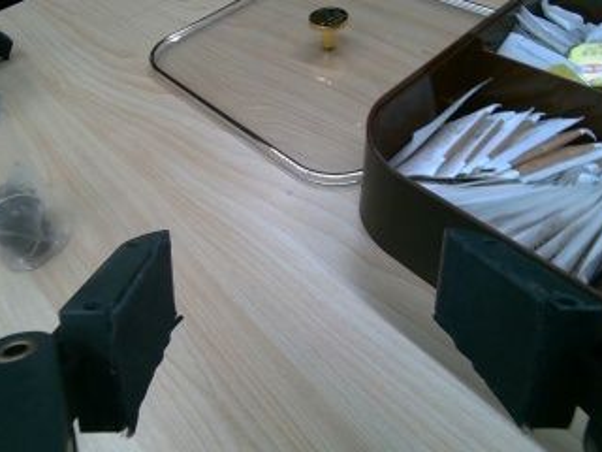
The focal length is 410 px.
As far as I can tell, the box at pixel (420, 189) is 182mm from the camera.
The spot at (237, 142) is at a depth of 295mm.
Relative to the camera, the spot at (572, 213) sits at a depth of 182mm.
Measured in 3D, the distance from the spot at (572, 213) to the spot at (237, 142) is 205mm.
The depth of the spot at (119, 136) is 305mm.
Looking through the camera, the spot at (200, 304) is about 220mm away.
